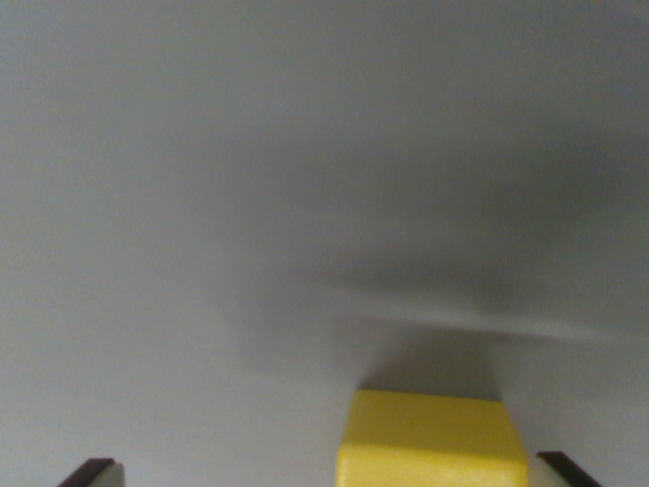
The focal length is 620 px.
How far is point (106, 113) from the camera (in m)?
0.19
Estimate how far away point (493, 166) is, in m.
0.18
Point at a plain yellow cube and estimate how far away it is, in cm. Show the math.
Location: (407, 440)
Endpoints: (343, 438), (518, 438)
Size in the image = 518 - 343 = 175 px
Real size: about 4.3 cm
Distance from the camera = focal length * real size / size in the image = 620 * 4.3 / 175 = 15.2 cm
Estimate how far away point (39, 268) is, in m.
0.20
